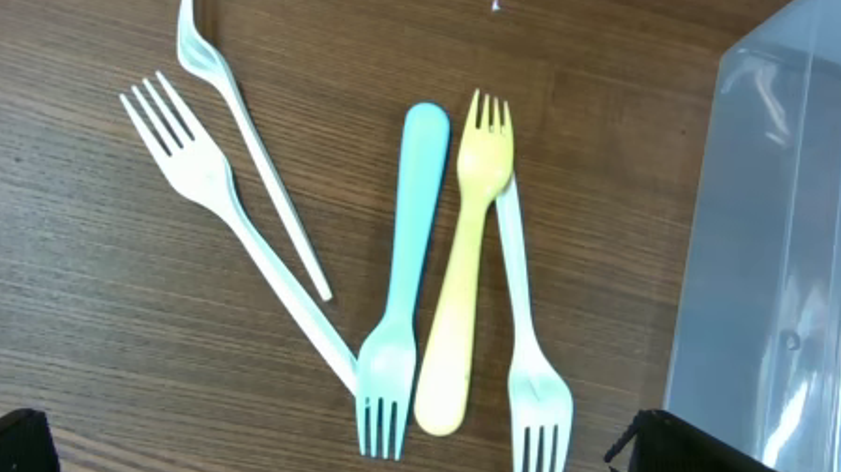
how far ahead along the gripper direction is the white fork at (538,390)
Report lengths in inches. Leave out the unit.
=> 5.3
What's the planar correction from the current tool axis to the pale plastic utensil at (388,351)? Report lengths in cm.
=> 1.9 right; 9.1 down
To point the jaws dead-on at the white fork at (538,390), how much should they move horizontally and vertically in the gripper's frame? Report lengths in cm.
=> 8.4 right; 10.8 down
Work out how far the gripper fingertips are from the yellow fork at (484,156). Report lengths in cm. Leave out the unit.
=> 20.8
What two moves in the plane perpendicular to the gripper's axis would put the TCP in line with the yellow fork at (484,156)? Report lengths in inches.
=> 2.5 right; 0.9 down
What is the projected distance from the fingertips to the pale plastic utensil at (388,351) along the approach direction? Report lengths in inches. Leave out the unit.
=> 5.5
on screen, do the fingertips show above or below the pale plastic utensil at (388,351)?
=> below
